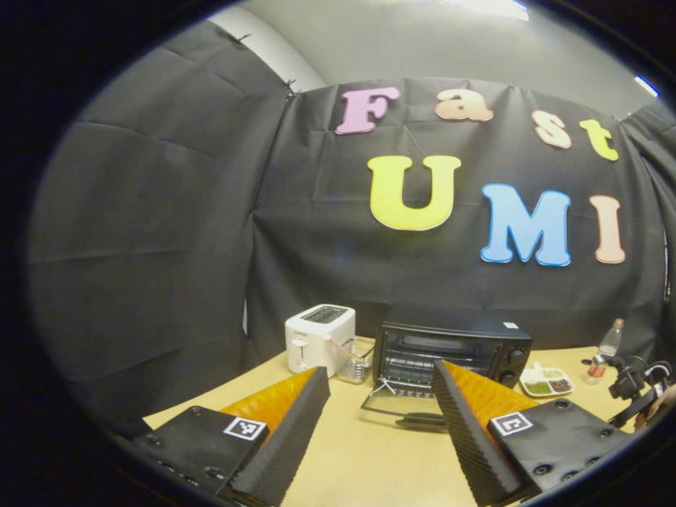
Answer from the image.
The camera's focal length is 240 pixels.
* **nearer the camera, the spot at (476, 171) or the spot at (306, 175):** The spot at (476, 171)
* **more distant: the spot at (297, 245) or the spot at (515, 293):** The spot at (297, 245)
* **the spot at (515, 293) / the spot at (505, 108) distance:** 95.4 cm
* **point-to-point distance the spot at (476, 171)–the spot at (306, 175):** 71.7 cm
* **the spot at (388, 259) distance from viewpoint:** 85.5 cm
